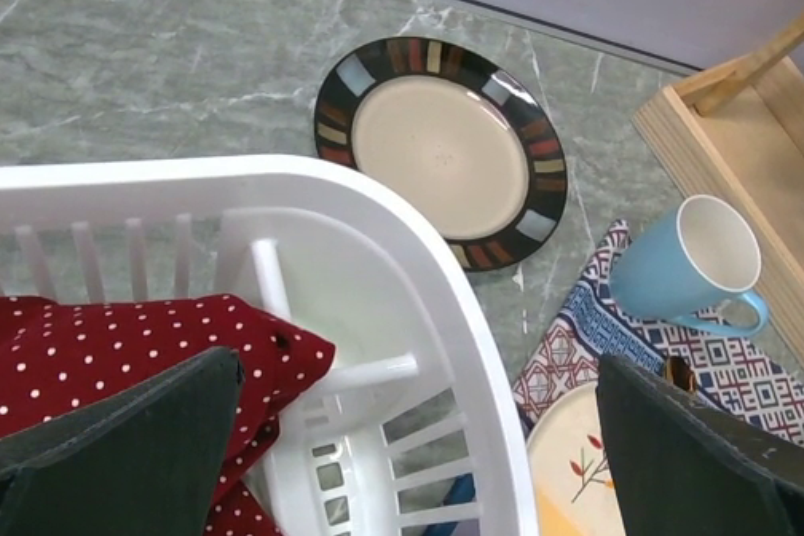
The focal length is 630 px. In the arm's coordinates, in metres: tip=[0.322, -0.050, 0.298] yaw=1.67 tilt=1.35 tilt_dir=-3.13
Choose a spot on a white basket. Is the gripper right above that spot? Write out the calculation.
White basket: at (321, 246)
Spot straight below the gripper: (266, 498)
Gap right in the picture ≈ 0.001 m
Gap up in the picture ≈ 0.120 m
Picture right, in the arm's axes = (cos(yaw), sin(yaw)) = (cos(1.67), sin(1.67)) = (-0.099, 0.995)
Picture up, in the arm's axes = (-sin(yaw), cos(yaw)) = (-0.995, -0.099)
Move = gap right × picture right + gap up × picture up = 0.001 × (-0.099, 0.995) + 0.120 × (-0.995, -0.099) = (-0.119, -0.011) m
New position = tip + move = (0.322, -0.050) + (-0.119, -0.011) = (0.203, -0.061) m
Length of the move = √((-0.119)² + (-0.011)²) = 0.120 m
Lined up (within 0.02 m)? 0.120 ≥ 0.02, so no
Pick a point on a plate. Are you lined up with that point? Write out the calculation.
Plate: at (417, 112)
Spot straight below the gripper: (266, 498)
Gap right in the picture ≈ 0.085 m
Gap up in the picture ≈ 0.324 m
Picture right, in the arm's axes = (cos(yaw), sin(yaw)) = (cos(1.67), sin(1.67)) = (-0.099, 0.995)
Picture up, in the arm's axes = (-sin(yaw), cos(yaw)) = (-0.995, -0.099)
Move = gap right × picture right + gap up × picture up = 0.085 × (-0.099, 0.995) + 0.324 × (-0.995, -0.099) = (-0.331, 0.052) m
New position = tip + move = (0.322, -0.050) + (-0.331, 0.052) = (-0.009, 0.002) m
Length of the move = √((-0.331)² + 0.052²) = 0.335 m
Lined up (within 0.02 m)? 0.335 ≥ 0.02, so no
